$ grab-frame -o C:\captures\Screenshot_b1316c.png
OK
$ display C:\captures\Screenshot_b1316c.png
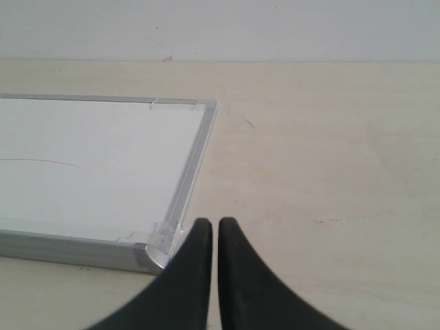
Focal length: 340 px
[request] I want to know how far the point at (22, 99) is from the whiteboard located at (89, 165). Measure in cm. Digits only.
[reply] 25.8
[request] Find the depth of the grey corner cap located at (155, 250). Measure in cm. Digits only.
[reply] 29.7
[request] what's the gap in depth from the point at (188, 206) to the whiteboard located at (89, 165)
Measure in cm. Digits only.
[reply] 6.3
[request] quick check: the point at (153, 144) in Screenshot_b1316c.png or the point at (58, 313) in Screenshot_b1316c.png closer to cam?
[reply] point at (58, 313) in Screenshot_b1316c.png
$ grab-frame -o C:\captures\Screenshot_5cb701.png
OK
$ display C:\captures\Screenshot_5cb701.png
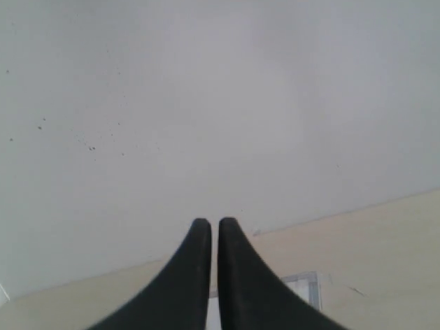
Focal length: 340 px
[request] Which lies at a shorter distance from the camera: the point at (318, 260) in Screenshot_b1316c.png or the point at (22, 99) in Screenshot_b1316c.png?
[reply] point at (318, 260) in Screenshot_b1316c.png
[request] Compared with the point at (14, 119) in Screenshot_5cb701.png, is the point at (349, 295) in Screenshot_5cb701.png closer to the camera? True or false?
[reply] true
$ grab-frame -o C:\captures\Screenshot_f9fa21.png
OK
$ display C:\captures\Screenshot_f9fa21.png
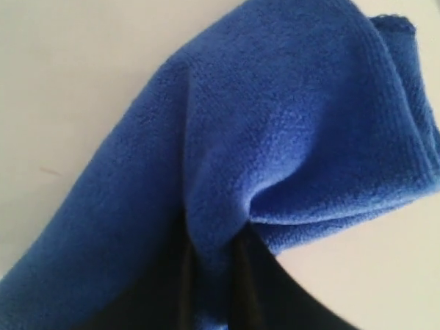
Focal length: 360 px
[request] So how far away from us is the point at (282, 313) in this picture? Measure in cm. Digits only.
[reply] 7.0
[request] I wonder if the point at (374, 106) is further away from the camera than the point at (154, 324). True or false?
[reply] true
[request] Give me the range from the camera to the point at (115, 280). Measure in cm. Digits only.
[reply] 11.0
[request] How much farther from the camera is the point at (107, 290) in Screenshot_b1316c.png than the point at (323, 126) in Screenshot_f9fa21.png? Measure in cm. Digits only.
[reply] 18.5
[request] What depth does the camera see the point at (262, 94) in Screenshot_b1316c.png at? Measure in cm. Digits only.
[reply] 55.2
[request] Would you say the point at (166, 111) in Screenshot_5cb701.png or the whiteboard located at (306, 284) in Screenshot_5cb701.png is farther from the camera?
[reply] point at (166, 111) in Screenshot_5cb701.png
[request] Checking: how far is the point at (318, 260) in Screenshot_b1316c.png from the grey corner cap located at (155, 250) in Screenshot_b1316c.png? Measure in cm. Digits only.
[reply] 14.4
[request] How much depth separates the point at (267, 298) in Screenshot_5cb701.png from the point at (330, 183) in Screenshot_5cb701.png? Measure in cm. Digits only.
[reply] 61.8
